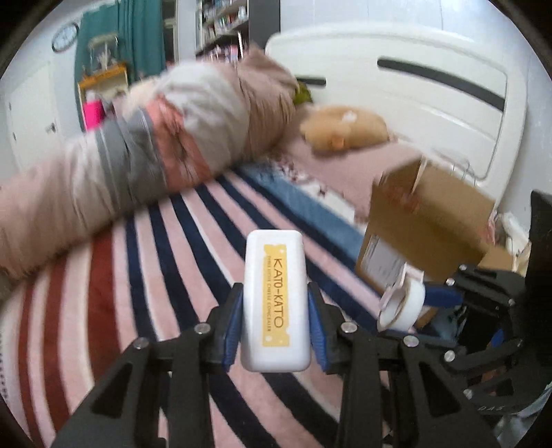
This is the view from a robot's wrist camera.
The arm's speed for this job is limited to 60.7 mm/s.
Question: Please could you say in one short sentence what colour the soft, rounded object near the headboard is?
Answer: The soft, rounded object is tan.

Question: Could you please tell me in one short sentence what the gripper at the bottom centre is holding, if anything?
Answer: It is holding a white rectangular box with a gold panel on its front.

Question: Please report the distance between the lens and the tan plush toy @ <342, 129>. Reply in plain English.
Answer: Its depth is about 49.3 centimetres.

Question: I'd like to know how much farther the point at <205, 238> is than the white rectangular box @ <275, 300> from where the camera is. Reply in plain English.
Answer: It's 29.1 centimetres farther away.

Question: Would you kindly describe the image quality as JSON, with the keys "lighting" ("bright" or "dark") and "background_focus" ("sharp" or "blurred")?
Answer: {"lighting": "bright", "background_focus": "blurred"}

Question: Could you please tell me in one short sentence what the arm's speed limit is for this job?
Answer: The arm's speed limit is 60.7 mm/s.

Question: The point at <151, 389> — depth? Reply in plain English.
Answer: About 5.0 centimetres.

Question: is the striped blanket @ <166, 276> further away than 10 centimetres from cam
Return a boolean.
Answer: True

